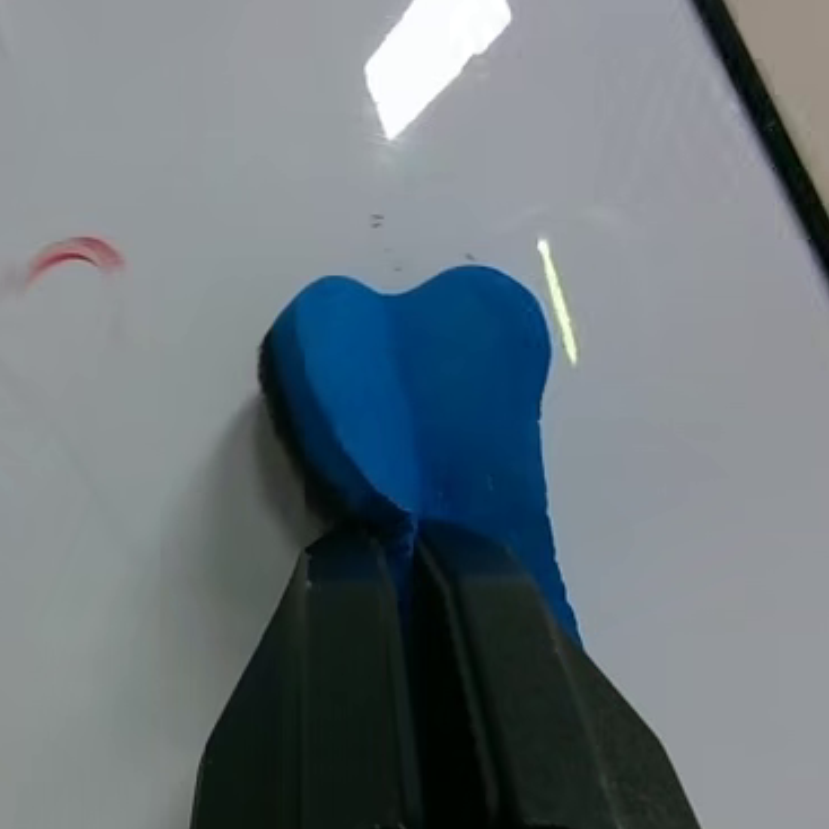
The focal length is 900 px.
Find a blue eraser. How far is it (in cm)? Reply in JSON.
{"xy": [407, 389], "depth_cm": 10.8}
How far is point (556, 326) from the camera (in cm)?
13.2
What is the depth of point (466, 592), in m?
0.076
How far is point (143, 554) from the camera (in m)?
0.112
